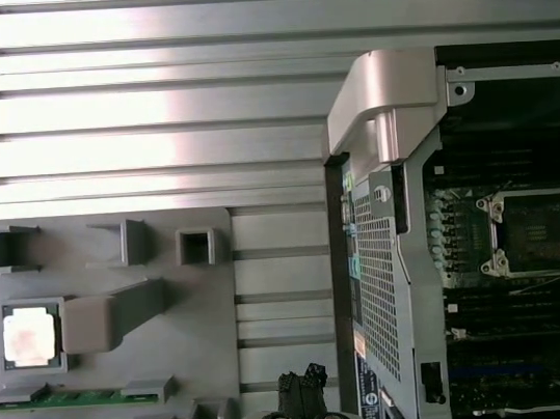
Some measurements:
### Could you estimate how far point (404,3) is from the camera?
The camera is separated from point (404,3) by 38.8 centimetres.

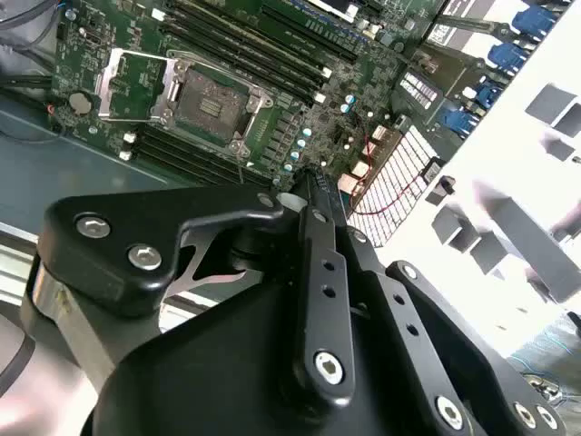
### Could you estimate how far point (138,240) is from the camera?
The camera is separated from point (138,240) by 7.8 centimetres.

